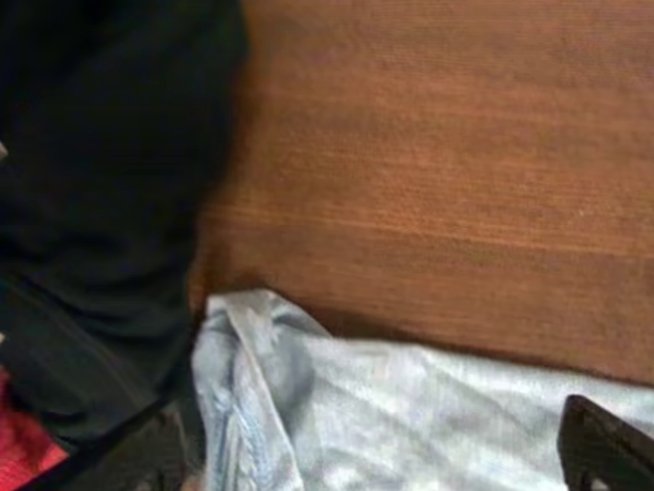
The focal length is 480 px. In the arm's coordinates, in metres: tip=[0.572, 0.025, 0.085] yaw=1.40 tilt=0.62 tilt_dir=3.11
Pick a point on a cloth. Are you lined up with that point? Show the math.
Cloth: at (362, 427)
Going straight down, the gripper lands at: (394, 379)
Offset right in the image ≈ -0.012 m
Offset up in the image ≈ -0.017 m
Image right, in the arm's axes = (cos(yaw), sin(yaw)) = (cos(1.40), sin(1.40)) = (0.170, 0.985)
Image up, in the arm's axes = (-sin(yaw), cos(yaw)) = (-0.985, 0.170)
Move = offset right × image right + offset up × image up = -0.012 × (0.170, 0.985) + (-0.017) × (-0.985, 0.170) = (0.015, -0.015) m
New position = tip + move = (0.572, 0.025) + (0.015, -0.015) = (0.587, 0.010) m
Distance to move = √(0.015² + (-0.015)²) = 0.021 m
Lined up (within 0.02 m)? 0.021 ≥ 0.02, so no
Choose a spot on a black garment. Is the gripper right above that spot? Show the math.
Black garment: at (92, 73)
Going straight down, the gripper lands at: (394, 379)
Offset right in the image ≈ -0.104 m
Offset up in the image ≈ 0.107 m
Image right, in the arm's axes = (cos(yaw), sin(yaw)) = (cos(1.40), sin(1.40)) = (0.170, 0.985)
Image up, in the arm's axes = (-sin(yaw), cos(yaw)) = (-0.985, 0.170)
Move = offset right × image right + offset up × image up = -0.104 × (0.170, 0.985) + 0.107 × (-0.985, 0.170) = (-0.123, -0.084) m
New position = tip + move = (0.572, 0.025) + (-0.123, -0.084) = (0.449, -0.059) m
Distance to move = √((-0.123)² + (-0.084)²) = 0.149 m
Lined up (within 0.02 m)? 0.149 ≥ 0.02, so no
